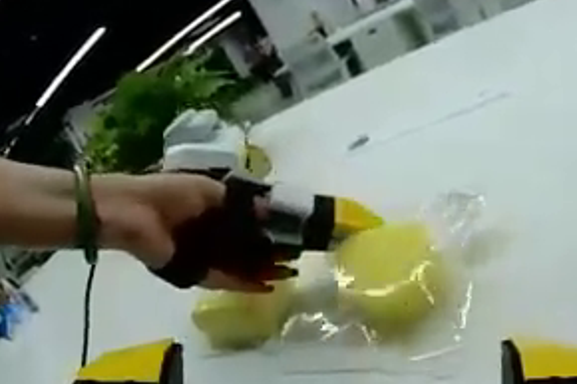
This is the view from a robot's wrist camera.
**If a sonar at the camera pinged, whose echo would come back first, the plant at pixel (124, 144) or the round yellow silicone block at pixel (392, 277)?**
The round yellow silicone block

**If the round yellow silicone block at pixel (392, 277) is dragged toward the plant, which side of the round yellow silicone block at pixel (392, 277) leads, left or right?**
Left

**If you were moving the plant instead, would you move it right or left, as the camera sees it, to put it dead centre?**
Right

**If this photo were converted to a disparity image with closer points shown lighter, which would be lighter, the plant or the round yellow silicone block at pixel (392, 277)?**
The round yellow silicone block

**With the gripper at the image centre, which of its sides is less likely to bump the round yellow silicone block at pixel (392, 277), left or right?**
Left

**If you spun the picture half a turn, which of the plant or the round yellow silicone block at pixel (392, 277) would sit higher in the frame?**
The round yellow silicone block

